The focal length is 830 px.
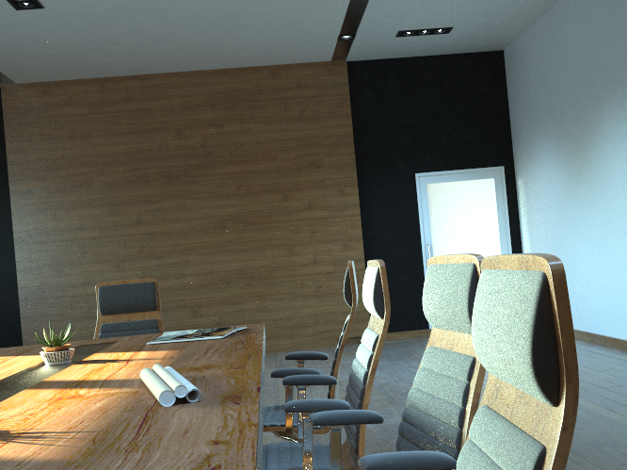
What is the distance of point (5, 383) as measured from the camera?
305 centimetres

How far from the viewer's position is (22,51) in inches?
364

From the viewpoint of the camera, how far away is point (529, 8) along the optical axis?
9.26m

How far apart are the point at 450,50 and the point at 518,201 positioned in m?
2.18

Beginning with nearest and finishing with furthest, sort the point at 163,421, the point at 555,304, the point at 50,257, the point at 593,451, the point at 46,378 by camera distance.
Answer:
the point at 555,304 → the point at 163,421 → the point at 46,378 → the point at 593,451 → the point at 50,257

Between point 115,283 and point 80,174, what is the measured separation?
18.9 ft

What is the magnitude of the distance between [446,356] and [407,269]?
8781mm

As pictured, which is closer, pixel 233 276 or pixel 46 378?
pixel 46 378

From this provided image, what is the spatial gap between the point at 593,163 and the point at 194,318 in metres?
5.24

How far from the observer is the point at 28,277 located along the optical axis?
10619mm

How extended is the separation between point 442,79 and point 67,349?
8.39 m

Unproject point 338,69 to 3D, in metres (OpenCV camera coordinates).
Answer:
(0.33, -2.16, 10.93)

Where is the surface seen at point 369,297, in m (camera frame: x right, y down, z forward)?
(0.20, 0.22, 3.00)

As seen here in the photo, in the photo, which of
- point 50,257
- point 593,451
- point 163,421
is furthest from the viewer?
point 50,257

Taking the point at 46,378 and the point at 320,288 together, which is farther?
the point at 320,288

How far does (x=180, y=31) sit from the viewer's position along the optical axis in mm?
9021

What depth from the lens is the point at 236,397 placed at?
7.27 ft

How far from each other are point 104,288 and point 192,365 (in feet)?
7.97

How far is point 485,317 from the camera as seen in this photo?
1372 millimetres

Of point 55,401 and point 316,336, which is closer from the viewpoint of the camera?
point 55,401

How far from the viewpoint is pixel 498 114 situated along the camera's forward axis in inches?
438

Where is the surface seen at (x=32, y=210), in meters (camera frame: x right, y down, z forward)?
(-3.56, -0.31, 10.65)

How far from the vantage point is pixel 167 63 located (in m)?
10.3
